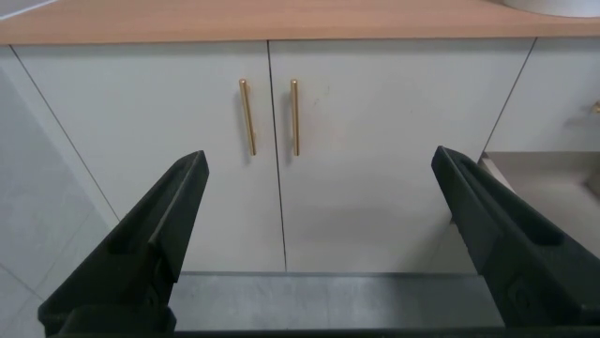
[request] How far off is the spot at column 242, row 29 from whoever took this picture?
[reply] I'd say 396 mm.
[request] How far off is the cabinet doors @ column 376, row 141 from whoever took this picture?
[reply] I'd say 531 mm.
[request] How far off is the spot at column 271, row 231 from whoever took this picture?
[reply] I'd say 715 mm.
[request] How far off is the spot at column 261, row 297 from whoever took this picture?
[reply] I'd say 915 mm.
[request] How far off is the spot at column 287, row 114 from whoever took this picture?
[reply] I'd say 495 mm.
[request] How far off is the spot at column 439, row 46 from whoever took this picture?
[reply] I'd say 413 mm.
